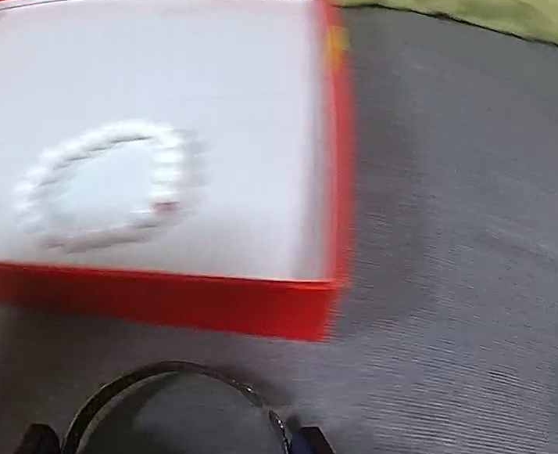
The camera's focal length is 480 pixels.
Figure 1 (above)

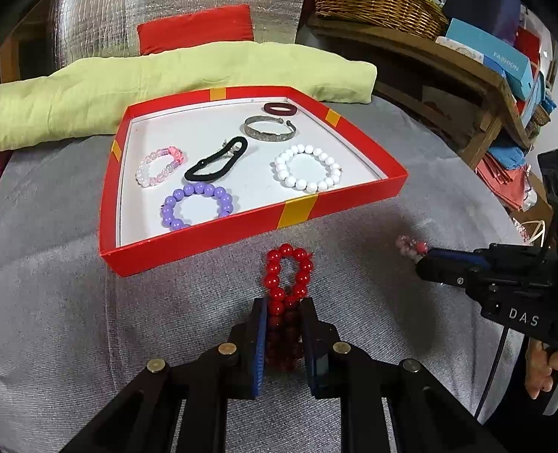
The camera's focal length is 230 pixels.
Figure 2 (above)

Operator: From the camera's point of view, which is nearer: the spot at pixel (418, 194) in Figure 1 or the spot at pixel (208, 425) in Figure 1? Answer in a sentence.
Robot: Comparing the spot at pixel (418, 194) in Figure 1 and the spot at pixel (208, 425) in Figure 1, the smaller distance from the camera belongs to the spot at pixel (208, 425) in Figure 1.
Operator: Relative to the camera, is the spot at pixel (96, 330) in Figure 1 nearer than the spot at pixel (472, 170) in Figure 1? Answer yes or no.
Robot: yes
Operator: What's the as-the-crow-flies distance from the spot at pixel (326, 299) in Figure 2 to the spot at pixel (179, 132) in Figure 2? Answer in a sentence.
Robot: As the crow flies, the spot at pixel (326, 299) in Figure 2 to the spot at pixel (179, 132) in Figure 2 is 25 cm.
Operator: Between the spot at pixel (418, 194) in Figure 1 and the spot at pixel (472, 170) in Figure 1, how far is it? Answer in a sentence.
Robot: The segment joining the spot at pixel (472, 170) in Figure 1 and the spot at pixel (418, 194) in Figure 1 has a length of 4 cm.
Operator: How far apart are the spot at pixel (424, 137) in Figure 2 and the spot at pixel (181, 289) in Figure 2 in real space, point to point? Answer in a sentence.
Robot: The real-world distance between the spot at pixel (424, 137) in Figure 2 and the spot at pixel (181, 289) in Figure 2 is approximately 52 cm.
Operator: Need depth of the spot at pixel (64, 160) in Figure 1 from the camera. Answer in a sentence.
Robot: In camera coordinates, the spot at pixel (64, 160) in Figure 1 has a depth of 18 cm.
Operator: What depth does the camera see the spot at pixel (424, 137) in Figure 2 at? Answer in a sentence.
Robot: The photo places the spot at pixel (424, 137) in Figure 2 at a depth of 40 cm.
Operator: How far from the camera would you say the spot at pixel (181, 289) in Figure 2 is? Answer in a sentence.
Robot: The distance from the camera to the spot at pixel (181, 289) in Figure 2 is 13 cm.
